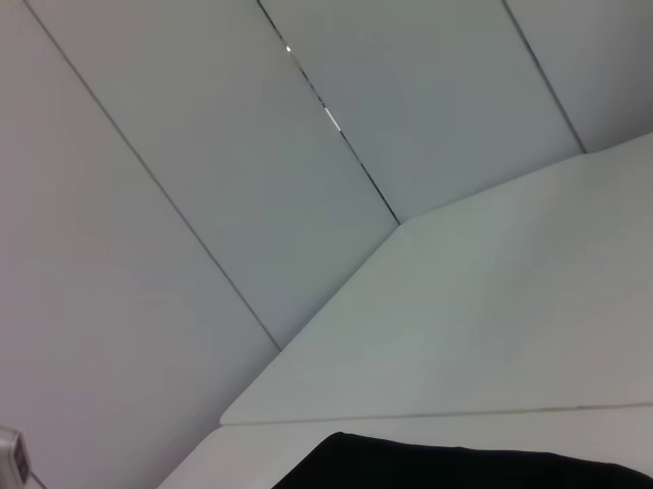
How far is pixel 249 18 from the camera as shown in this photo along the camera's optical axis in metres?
1.094

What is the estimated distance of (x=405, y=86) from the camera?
106.2 cm

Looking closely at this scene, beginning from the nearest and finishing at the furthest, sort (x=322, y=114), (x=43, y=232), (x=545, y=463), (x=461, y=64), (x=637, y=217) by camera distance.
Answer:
(x=545, y=463)
(x=637, y=217)
(x=43, y=232)
(x=461, y=64)
(x=322, y=114)

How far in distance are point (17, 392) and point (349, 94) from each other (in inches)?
28.31

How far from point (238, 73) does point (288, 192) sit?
0.719 ft

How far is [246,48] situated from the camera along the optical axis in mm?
1083

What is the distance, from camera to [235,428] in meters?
0.842

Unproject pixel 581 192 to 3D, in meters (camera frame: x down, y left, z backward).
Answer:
(-0.076, -0.339, -0.850)

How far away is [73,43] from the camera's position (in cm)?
89.3

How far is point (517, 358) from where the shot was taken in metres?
0.581

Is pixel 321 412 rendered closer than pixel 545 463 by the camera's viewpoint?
No

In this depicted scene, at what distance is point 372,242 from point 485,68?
1.294ft

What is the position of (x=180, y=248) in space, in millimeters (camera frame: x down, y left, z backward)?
(1, 235, -957)

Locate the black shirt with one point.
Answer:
[459, 469]

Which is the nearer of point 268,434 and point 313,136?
point 268,434

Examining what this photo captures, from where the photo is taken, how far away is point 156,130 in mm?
958

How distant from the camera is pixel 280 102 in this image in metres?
1.115

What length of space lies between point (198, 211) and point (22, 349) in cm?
32.2
